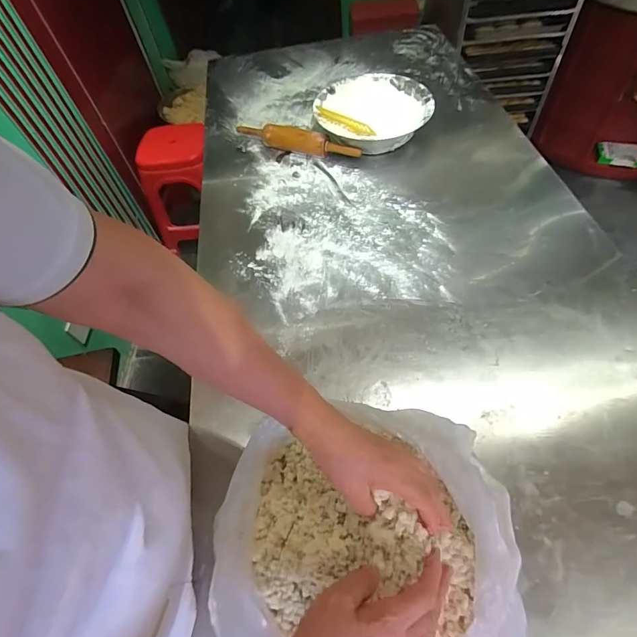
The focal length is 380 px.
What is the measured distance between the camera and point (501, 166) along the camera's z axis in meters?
0.885

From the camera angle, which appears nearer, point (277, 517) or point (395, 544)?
point (395, 544)

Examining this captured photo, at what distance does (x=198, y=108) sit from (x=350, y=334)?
6.164ft

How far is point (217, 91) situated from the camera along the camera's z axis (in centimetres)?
118.1

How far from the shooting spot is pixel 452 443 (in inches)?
15.83

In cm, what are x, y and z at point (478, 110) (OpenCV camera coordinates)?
(44.3, -57.7, 100.6)

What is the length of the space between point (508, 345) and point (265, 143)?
744mm

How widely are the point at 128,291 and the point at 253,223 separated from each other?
54.0 cm

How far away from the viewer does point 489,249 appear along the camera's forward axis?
725 millimetres

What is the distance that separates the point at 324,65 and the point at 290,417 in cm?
127.7

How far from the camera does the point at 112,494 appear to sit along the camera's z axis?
0.301 metres

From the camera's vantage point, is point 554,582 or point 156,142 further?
point 156,142

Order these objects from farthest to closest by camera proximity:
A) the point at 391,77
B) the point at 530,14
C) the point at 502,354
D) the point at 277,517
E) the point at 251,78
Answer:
1. the point at 530,14
2. the point at 251,78
3. the point at 391,77
4. the point at 502,354
5. the point at 277,517

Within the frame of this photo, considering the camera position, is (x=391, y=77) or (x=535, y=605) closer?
(x=535, y=605)

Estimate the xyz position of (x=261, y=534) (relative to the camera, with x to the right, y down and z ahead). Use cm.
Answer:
(-6.4, 24.4, 44.9)

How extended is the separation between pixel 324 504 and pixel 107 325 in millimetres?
291

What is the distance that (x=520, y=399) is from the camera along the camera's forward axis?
563mm

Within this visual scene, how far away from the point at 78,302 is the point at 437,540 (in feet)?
1.266

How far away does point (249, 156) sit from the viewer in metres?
0.973

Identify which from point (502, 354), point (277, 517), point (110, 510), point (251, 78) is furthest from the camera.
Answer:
point (251, 78)

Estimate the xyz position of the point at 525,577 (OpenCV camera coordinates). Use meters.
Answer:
(0.245, 0.304, 0.456)

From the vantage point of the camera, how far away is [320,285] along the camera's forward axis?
0.713m

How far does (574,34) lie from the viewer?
4.948 feet
